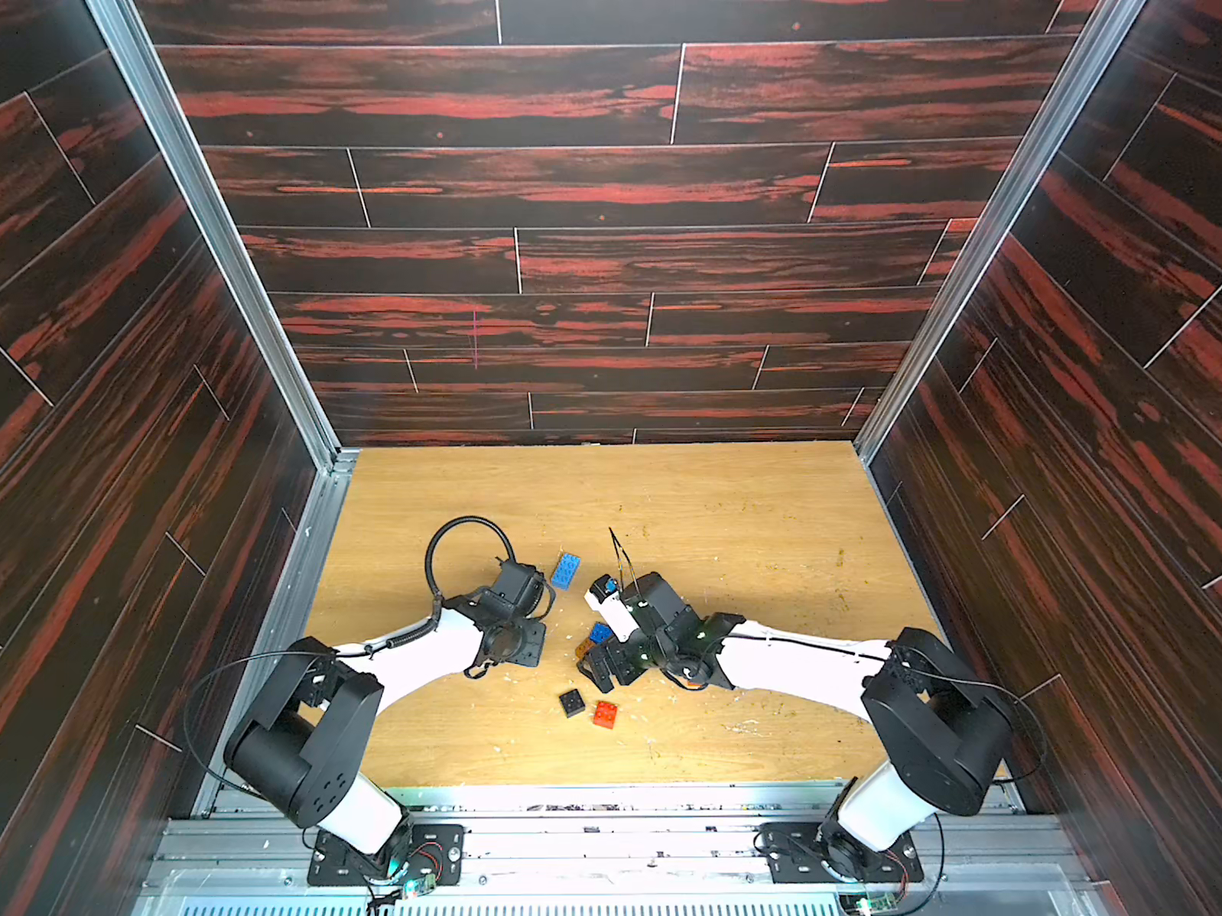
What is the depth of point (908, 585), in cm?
102.5
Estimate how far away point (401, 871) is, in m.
0.727
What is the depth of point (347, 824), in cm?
56.2
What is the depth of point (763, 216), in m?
0.849
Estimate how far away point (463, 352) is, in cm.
104.7
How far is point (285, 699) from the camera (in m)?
0.464
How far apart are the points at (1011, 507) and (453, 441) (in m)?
1.012
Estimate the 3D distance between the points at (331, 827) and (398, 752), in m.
0.323
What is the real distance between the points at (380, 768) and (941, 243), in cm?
119.9
